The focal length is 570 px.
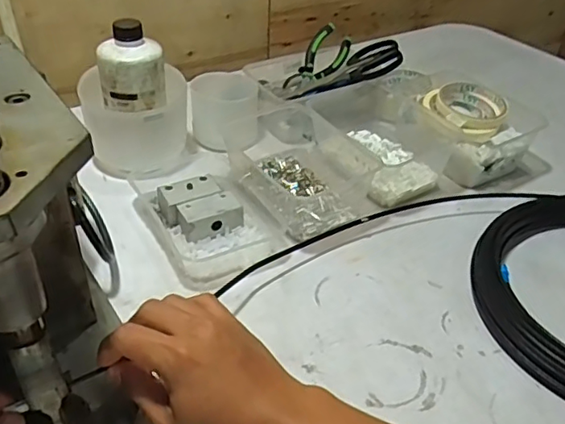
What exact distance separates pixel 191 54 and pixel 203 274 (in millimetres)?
567

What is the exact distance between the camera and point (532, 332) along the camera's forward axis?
459mm

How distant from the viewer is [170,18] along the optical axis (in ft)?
3.114

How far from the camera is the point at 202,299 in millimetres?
427

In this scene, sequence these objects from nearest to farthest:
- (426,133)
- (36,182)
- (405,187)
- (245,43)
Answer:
(36,182) → (405,187) → (426,133) → (245,43)

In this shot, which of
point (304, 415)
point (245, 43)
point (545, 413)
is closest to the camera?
point (304, 415)

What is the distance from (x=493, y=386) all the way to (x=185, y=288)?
0.282 meters

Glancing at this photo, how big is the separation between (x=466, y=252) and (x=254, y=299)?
223 millimetres

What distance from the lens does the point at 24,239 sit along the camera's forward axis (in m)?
0.283

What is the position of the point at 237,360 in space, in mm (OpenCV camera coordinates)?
(-29, 96, 368)

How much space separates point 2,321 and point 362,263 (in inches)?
13.99

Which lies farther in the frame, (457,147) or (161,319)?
(457,147)

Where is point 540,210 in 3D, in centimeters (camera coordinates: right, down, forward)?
(28.6, -0.1, 63.2)

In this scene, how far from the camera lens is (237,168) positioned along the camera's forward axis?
0.656 m

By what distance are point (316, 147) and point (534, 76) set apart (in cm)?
46.3

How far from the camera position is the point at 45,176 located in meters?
0.290

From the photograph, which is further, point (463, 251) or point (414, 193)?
point (414, 193)

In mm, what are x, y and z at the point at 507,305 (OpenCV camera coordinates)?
(191, 80, 484)

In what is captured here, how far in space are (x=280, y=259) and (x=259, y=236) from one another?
0.038 metres

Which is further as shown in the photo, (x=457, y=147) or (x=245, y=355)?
(x=457, y=147)

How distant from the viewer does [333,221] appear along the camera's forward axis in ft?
2.037

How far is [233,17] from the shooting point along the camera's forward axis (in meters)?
1.008

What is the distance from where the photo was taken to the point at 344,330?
1.651 ft
